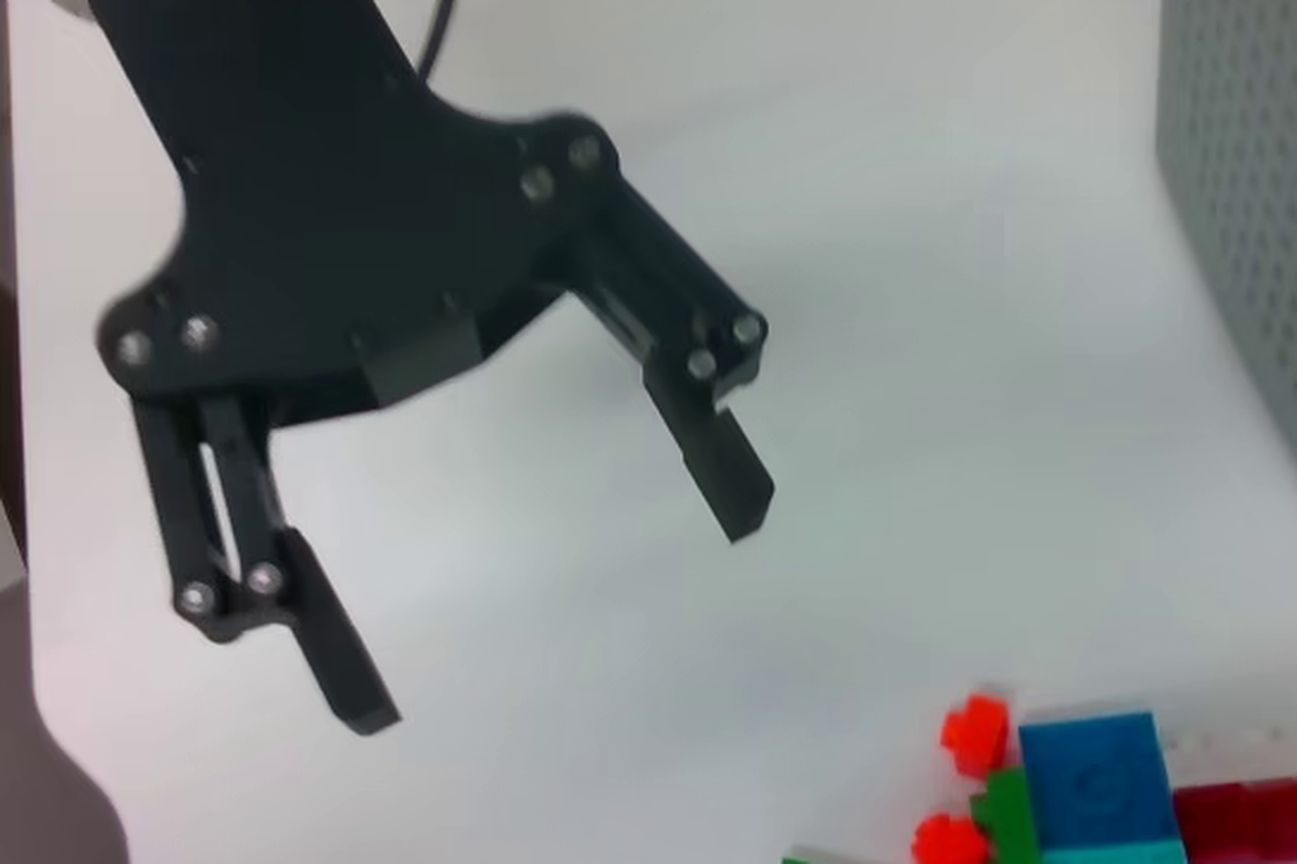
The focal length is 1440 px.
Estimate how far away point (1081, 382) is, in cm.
39.9
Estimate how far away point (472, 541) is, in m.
0.407
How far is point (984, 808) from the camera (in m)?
0.337
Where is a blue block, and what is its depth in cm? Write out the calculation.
Position in the image: (1100, 793)
Opposite edges: (1032, 790), (1165, 775)
Size in pixels = √((1165 − 1032)² + (790 − 775)²) = 134 px
True size ≈ 3.0 cm
Distance from the camera = focal length × true size ÷ size in pixels = 1440 × 3.0 ÷ 134 = 32.2 cm
